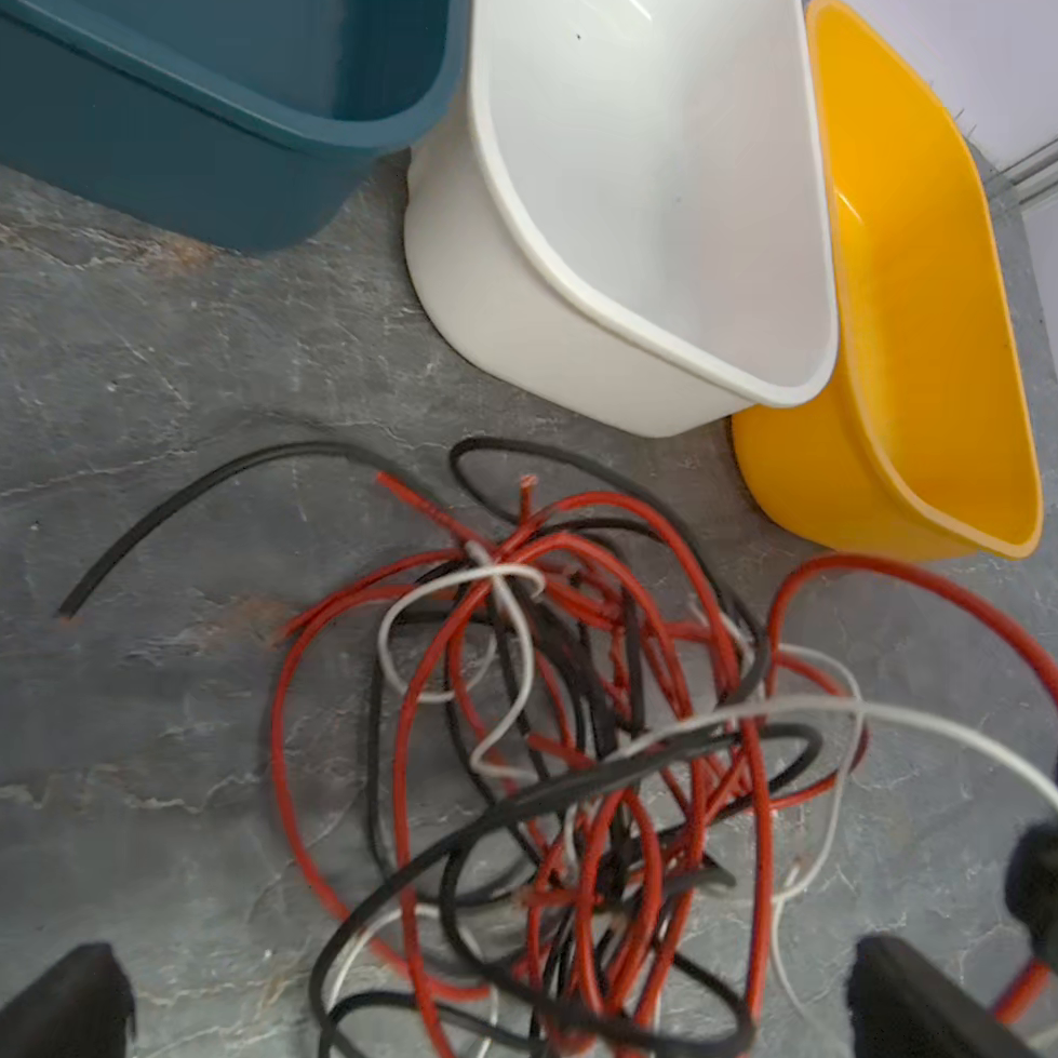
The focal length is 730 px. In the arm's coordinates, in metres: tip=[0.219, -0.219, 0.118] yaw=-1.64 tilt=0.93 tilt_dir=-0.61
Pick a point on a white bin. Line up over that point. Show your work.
White bin: at (620, 238)
Spot straight below the gripper: (218, 909)
Offset right in the image ≈ 0.145 m
Offset up in the image ≈ 0.241 m
Image right, in the arm's axes = (cos(yaw), sin(yaw)) = (cos(-1.64), sin(-1.64)) = (-0.069, -0.998)
Image up, in the arm's axes = (-sin(yaw), cos(yaw)) = (0.998, -0.069)
Move = offset right × image right + offset up × image up = 0.145 × (-0.069, -0.998) + 0.241 × (0.998, -0.069) = (0.231, -0.161) m
Target = tip + move = (0.219, -0.219) + (0.231, -0.161) = (0.450, -0.380) m
Distance to move = √(0.231² + (-0.161)²) = 0.282 m
Lined up before moving (within 0.02 m)? 0.282 ≥ 0.02, so no
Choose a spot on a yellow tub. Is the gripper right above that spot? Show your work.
Yellow tub: at (945, 400)
Spot straight below the gripper: (218, 909)
Offset right in the image ≈ 0.352 m
Offset up in the image ≈ 0.215 m
Image right, in the arm's axes = (cos(yaw), sin(yaw)) = (cos(-1.64), sin(-1.64)) = (-0.069, -0.998)
Image up, in the arm's axes = (-sin(yaw), cos(yaw)) = (0.998, -0.069)
Move = offset right × image right + offset up × image up = 0.352 × (-0.069, -0.998) + 0.215 × (0.998, -0.069) = (0.190, -0.366) m
Target = tip + move = (0.219, -0.219) + (0.190, -0.366) = (0.409, -0.585) m
Distance to move = √(0.190² + (-0.366)²) = 0.412 m
Lined up (within 0.02 m)? 0.412 ≥ 0.02, so no
